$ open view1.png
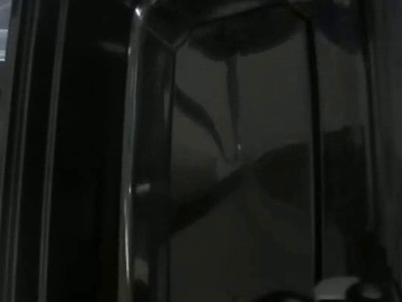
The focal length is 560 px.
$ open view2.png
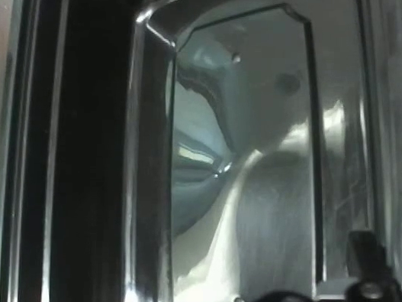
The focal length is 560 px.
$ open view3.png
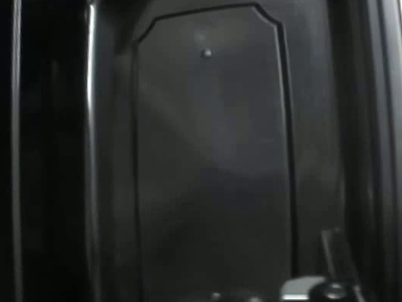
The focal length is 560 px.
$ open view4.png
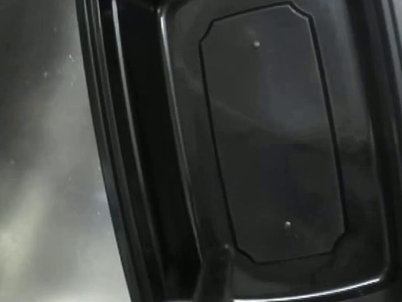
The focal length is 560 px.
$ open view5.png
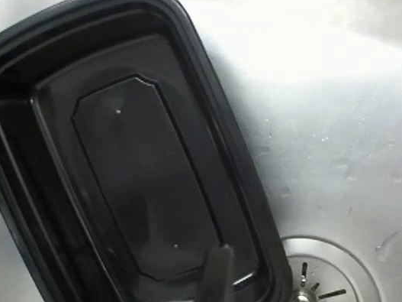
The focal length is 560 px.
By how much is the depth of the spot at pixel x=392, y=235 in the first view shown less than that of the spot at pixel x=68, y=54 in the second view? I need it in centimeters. 9.3 centimetres
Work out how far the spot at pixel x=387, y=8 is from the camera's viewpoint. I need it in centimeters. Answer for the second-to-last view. 24.1 centimetres
